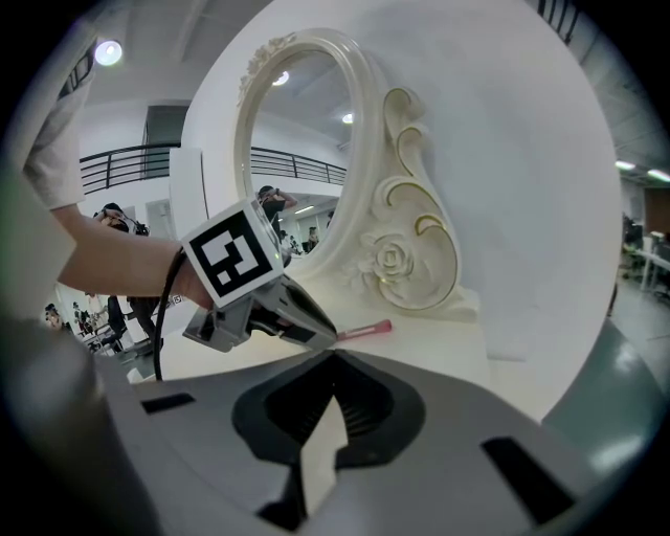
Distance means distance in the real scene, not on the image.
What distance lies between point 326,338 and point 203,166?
148.0 centimetres

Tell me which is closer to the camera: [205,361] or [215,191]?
[205,361]

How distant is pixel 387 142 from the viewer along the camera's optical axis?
6.71 inches

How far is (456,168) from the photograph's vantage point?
0.467 ft

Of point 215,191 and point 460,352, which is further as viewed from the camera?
point 215,191

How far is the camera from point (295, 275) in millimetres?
368

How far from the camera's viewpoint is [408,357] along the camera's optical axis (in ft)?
0.521

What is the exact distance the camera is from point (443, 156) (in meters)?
0.145

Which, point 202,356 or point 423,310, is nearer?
point 423,310

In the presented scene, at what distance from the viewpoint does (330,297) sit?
1.092 feet

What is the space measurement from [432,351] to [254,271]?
0.203 meters

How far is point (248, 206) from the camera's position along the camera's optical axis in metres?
0.102

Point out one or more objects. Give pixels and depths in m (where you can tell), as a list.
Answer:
- stick [369,330]: 0.211 m
- oval mirror [298,158]

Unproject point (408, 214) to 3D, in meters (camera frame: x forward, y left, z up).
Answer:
(0.189, -0.094, 0.073)

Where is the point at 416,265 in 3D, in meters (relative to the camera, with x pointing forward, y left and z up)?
(0.195, -0.105, 0.007)

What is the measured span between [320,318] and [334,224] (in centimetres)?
15.2

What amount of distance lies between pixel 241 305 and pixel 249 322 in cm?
3.3

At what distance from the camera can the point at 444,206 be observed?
0.163 metres
